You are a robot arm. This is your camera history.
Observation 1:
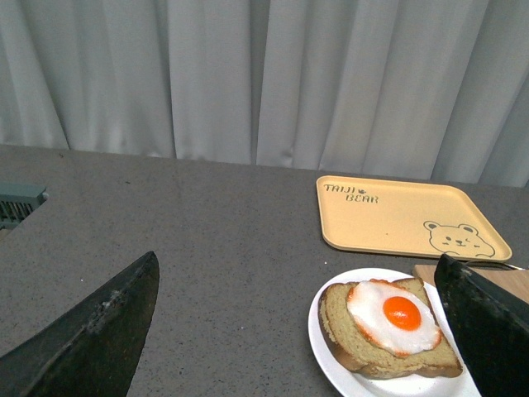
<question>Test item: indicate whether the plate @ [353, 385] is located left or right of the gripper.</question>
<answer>right</answer>
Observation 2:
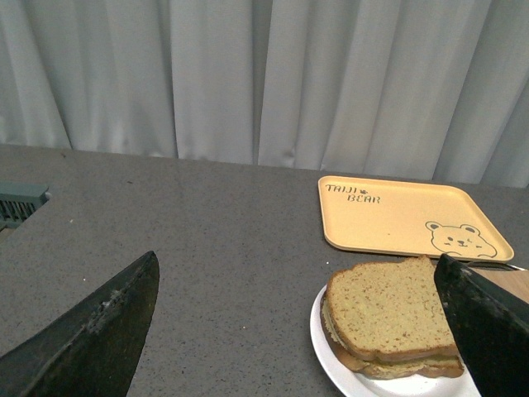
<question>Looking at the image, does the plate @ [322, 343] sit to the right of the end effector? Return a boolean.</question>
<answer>True</answer>
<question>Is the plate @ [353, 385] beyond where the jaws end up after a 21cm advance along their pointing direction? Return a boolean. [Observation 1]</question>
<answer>False</answer>
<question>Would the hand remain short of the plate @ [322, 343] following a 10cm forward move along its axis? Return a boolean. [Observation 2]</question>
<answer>True</answer>
